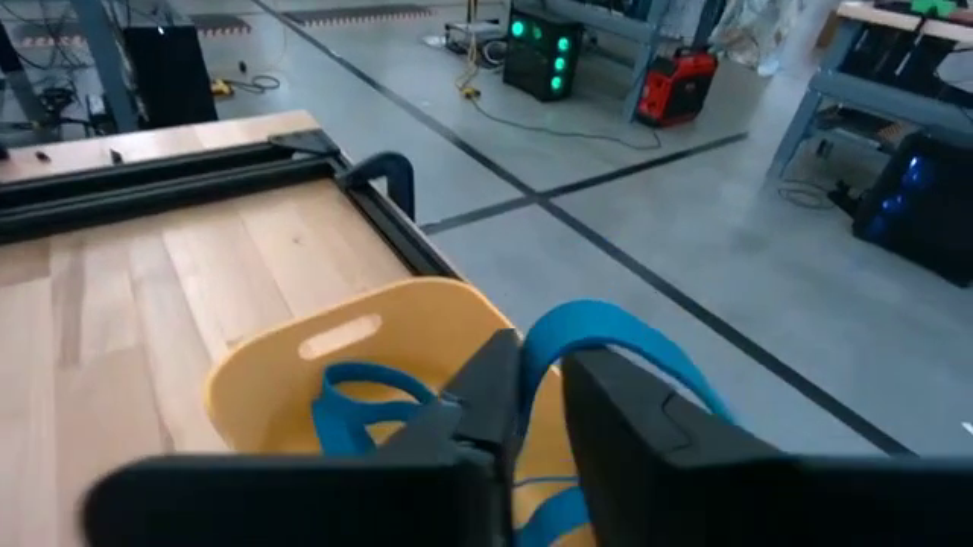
claw tip to the yellow basket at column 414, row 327 distance	0.187 m
